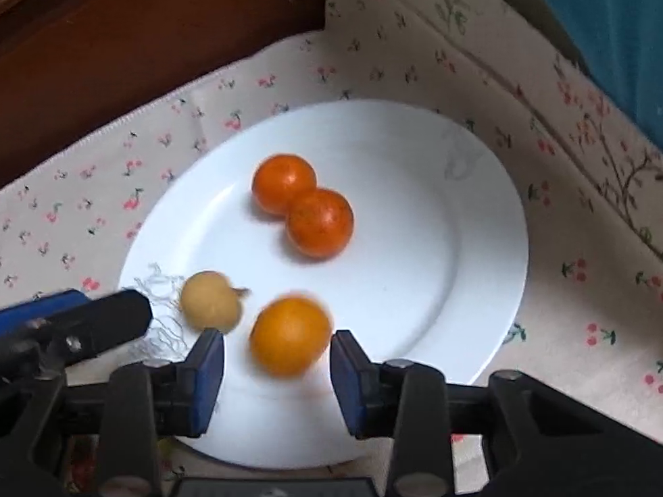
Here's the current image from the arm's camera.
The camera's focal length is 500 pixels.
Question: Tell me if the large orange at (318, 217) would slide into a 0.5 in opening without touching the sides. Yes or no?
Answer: No

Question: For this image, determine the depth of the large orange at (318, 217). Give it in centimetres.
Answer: Approximately 22.6 cm

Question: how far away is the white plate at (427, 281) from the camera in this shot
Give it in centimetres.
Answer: Approximately 20.9 cm

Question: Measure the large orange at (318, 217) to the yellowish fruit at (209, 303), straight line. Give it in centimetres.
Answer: Approximately 6.2 cm

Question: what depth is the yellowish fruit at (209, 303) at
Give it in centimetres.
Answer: Approximately 22.3 cm

